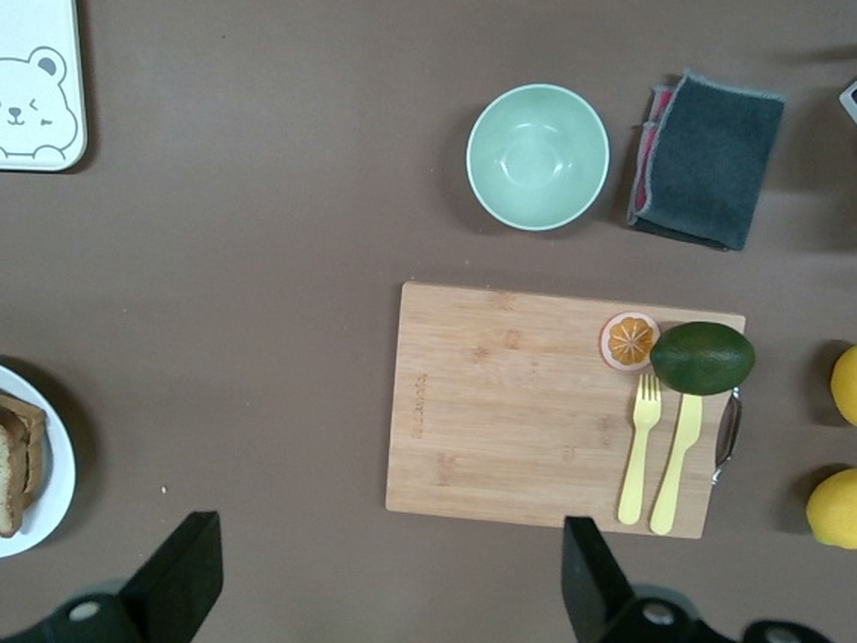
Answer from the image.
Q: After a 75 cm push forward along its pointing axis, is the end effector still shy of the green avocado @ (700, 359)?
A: no
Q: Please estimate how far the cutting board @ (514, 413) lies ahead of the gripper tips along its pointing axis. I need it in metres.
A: 0.400
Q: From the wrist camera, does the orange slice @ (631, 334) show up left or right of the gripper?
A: right
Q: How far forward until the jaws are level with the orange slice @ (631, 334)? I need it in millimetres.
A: 385
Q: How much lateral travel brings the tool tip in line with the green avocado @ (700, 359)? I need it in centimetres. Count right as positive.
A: 24.1
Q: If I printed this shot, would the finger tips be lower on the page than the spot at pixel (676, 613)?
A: no
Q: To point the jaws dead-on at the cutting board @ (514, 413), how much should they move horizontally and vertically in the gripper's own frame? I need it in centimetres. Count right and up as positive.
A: [9.1, -8.1]
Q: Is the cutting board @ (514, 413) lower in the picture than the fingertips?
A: no
